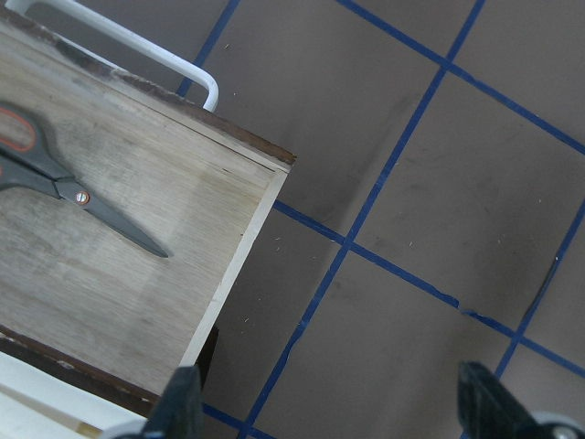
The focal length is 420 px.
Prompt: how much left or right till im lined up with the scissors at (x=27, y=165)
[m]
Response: 0.221 m left

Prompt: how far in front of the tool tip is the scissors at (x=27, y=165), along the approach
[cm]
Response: approx. 17.7 cm

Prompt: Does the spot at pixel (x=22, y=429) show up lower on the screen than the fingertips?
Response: yes

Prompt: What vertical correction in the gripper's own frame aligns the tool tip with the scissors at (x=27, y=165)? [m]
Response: 0.083 m up

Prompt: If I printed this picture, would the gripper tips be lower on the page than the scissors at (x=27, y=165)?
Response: yes

